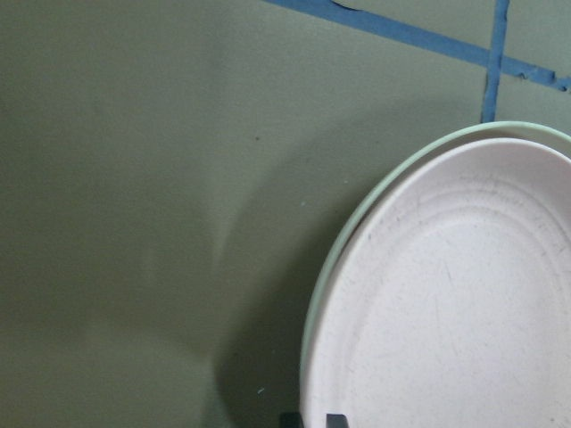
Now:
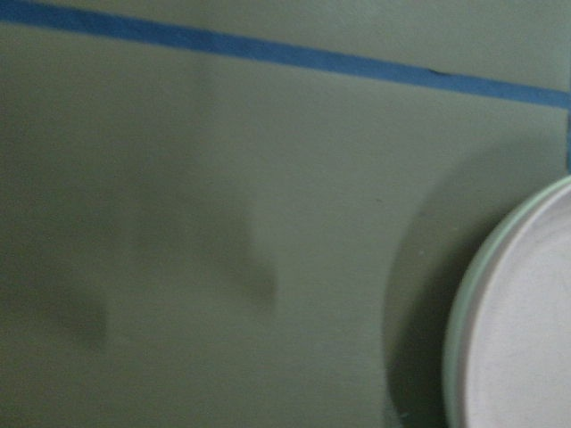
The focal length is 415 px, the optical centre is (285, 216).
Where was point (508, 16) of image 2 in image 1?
out of view
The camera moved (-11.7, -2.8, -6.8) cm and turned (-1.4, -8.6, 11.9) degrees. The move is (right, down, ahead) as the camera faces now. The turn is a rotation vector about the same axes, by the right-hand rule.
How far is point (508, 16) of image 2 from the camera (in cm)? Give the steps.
In image 1: out of view, so can't triangulate
Depth by eye: about 24.2 cm
